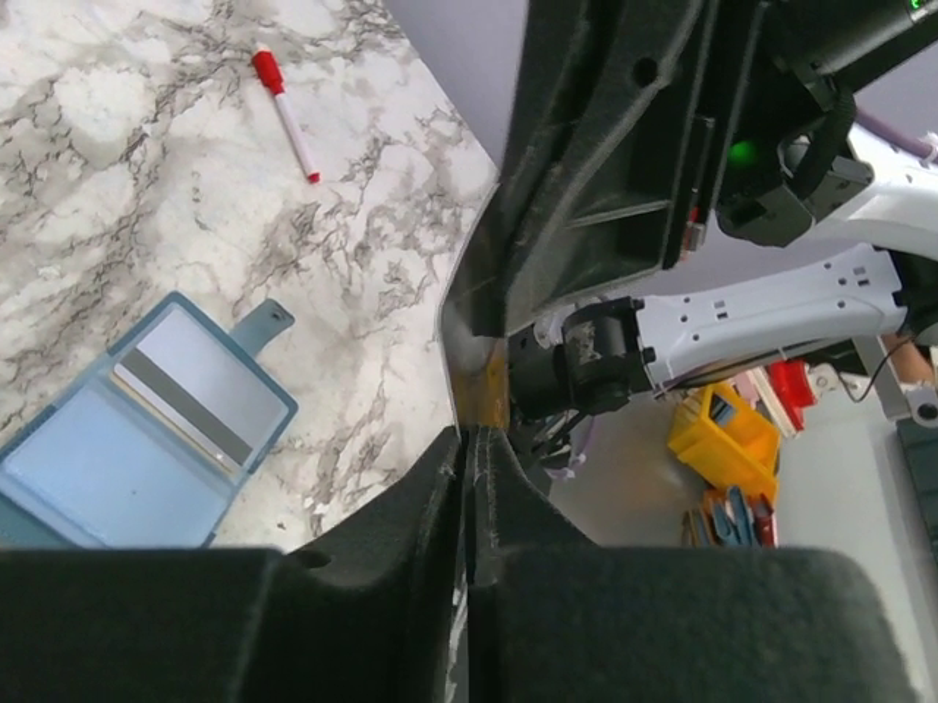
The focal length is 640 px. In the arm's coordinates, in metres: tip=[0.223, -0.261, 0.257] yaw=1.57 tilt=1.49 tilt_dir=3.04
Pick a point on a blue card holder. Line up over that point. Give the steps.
Blue card holder: pixel (119, 475)
Going straight down, the gripper lands at: (49, 588)
Error right in the picture: about 0.008 m
Error up in the picture: about 0.052 m
Picture right, in the arm's axes = (cos(yaw), sin(yaw)) = (cos(1.57), sin(1.57)) = (0.001, 1.000)
Picture up, in the arm's axes = (-sin(yaw), cos(yaw)) = (-1.000, 0.001)
Move = error right * picture right + error up * picture up = 0.008 * (0.001, 1.000) + 0.052 * (-1.000, 0.001) = (-0.052, 0.008) m
Goal = tip + move = (0.223, -0.261) + (-0.052, 0.008) = (0.171, -0.253) m
Length of the move = sqrt((-0.052)^2 + 0.008^2) = 0.053 m
Lined up to begin with (within 0.02 m)? 0.053 >= 0.02, so no
